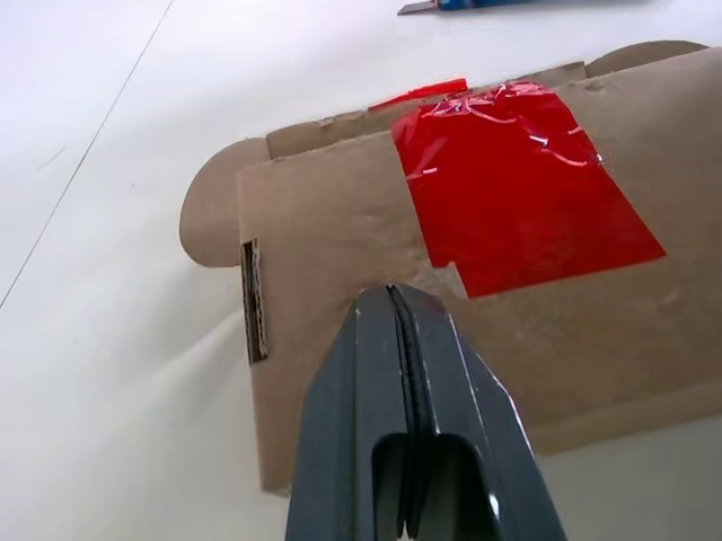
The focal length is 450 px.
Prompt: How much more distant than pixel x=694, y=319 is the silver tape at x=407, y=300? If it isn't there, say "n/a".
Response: n/a

